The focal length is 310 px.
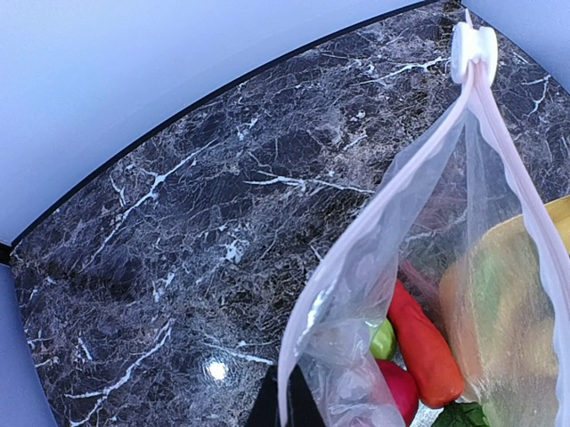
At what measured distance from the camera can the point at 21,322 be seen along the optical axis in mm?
376

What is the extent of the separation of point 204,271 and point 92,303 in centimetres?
18.5

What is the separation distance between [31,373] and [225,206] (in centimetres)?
43.8

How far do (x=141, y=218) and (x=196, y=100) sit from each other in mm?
222

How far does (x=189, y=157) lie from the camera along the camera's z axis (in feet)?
1.42

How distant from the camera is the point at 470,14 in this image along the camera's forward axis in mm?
492

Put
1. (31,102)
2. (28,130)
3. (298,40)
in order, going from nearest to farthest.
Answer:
(31,102), (28,130), (298,40)

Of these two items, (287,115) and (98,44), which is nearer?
(98,44)

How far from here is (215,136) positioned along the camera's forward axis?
1.435 ft

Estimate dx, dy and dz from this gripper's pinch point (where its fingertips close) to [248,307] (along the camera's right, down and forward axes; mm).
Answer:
(-36, 54, 252)

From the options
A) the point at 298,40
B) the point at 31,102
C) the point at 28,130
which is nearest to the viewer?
the point at 31,102

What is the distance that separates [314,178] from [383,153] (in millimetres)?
101

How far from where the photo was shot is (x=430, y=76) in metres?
0.43

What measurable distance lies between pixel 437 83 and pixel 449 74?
0.04m

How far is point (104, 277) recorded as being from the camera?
383mm

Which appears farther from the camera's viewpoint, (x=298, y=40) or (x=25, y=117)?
(x=298, y=40)

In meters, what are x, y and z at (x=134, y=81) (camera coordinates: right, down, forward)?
(-0.213, -0.199, 0.393)

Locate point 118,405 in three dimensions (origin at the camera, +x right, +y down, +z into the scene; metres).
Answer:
(-0.212, 0.255, 0.316)

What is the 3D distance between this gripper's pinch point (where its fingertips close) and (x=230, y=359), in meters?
0.27

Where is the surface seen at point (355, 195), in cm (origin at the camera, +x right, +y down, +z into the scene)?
(9.8, -2.5, 37.6)

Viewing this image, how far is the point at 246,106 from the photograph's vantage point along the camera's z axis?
0.45 metres

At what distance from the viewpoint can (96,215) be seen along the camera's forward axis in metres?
0.42

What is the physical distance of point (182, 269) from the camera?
37.2cm

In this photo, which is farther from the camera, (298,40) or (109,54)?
(298,40)

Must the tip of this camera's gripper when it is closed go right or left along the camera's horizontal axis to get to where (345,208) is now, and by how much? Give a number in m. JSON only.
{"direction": "right", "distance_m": 0.081}

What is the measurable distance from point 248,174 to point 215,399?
0.29 meters

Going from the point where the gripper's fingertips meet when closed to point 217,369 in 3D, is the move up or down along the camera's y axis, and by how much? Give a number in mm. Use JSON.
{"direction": "down", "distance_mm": 127}
